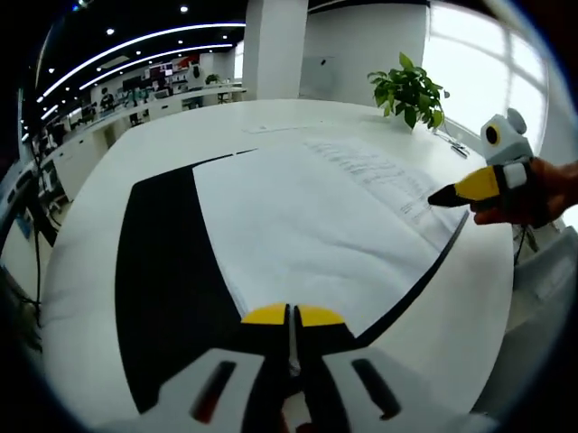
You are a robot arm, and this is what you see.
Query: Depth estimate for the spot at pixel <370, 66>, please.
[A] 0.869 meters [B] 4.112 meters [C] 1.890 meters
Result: [C]
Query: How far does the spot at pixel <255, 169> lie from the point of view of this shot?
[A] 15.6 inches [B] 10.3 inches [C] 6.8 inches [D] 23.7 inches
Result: [B]
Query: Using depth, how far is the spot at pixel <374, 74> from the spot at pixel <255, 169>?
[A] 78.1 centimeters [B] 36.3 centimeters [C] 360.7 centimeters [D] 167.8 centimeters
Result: [A]
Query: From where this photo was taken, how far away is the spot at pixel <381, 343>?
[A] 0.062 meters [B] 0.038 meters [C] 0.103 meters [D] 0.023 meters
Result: [C]
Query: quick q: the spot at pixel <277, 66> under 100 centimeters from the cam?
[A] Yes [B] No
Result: [B]
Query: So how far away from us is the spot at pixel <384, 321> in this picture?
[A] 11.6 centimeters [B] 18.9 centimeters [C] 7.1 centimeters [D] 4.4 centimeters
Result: [A]
